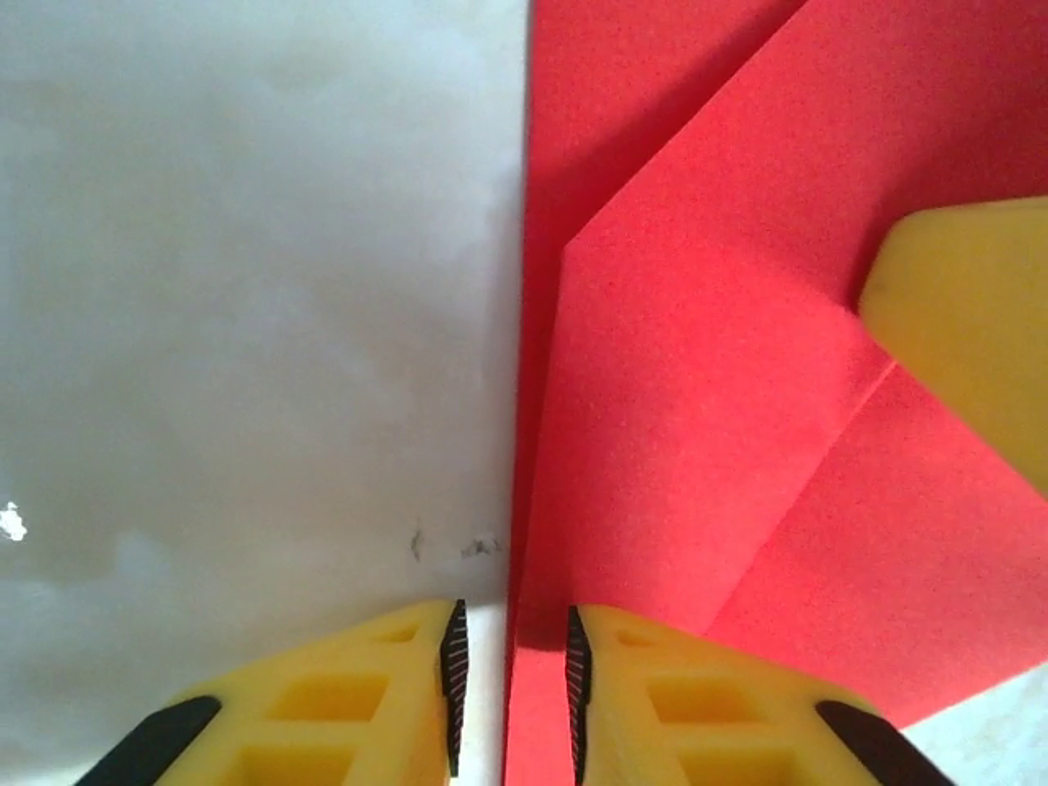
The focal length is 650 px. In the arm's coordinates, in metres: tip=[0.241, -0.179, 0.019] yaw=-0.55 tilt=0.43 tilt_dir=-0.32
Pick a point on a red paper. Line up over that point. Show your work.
Red paper: at (714, 438)
Where the gripper would land: (500, 605)
Error right in the image ≈ 0.031 m
Error up in the image ≈ 0.026 m
Image right, in the arm's axes = (cos(yaw), sin(yaw)) = (cos(-0.55), sin(-0.55)) = (0.853, -0.523)
Image up, in the arm's axes = (-sin(yaw), cos(yaw)) = (0.523, 0.853)
Move = error right · image right + error up · image up = 0.031 · (0.853, -0.523) + 0.026 · (0.523, 0.853) = (0.040, 0.006) m
Goal = tip + move = (0.241, -0.179) + (0.040, 0.006) = (0.281, -0.173) m
Length of the move = √(0.040² + 0.006²) = 0.040 m
Lined up before moving (within 0.02 m)? 0.040 ≥ 0.02, so no
